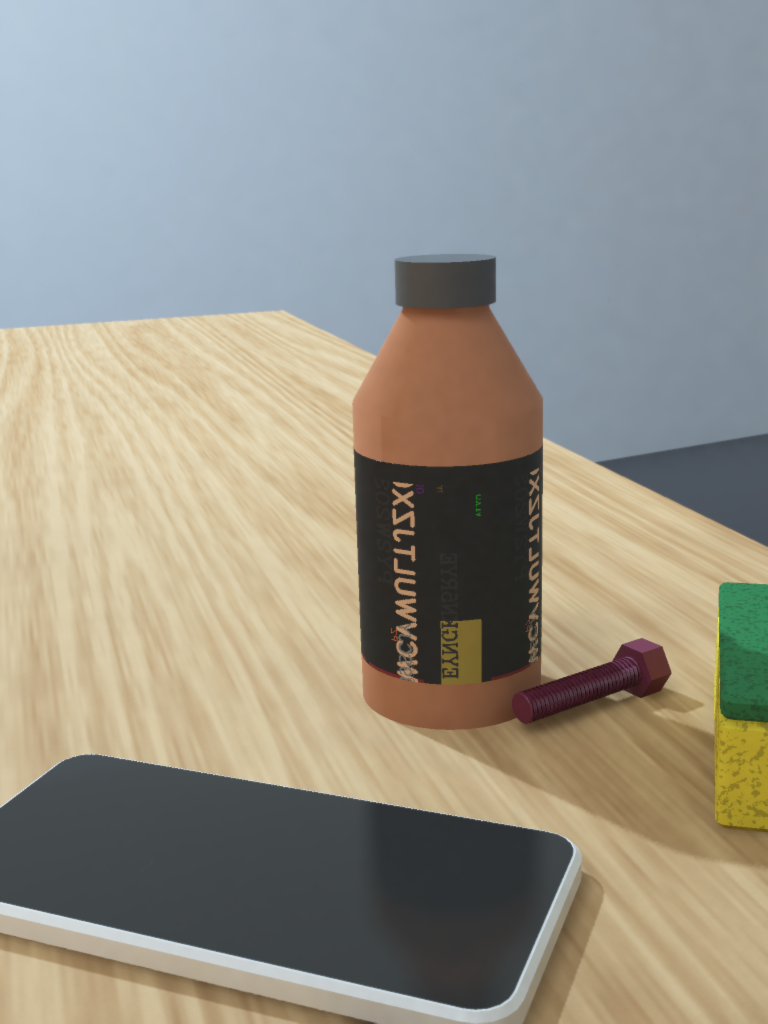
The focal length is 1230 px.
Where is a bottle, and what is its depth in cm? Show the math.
Pixel: (448, 505)
Opposite edges: (447, 254), (447, 729)
Size in pixels = 729 - 254 = 475 px
Actual size ≈ 14.2 cm
Depth = focal length * actual size / size in pixels = 1230 * 14.2 / 475 = 36.8 cm
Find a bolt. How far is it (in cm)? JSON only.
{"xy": [625, 673], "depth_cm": 38.5}
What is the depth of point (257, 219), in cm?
366.9
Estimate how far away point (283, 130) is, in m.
3.64
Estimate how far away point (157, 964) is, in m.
0.26
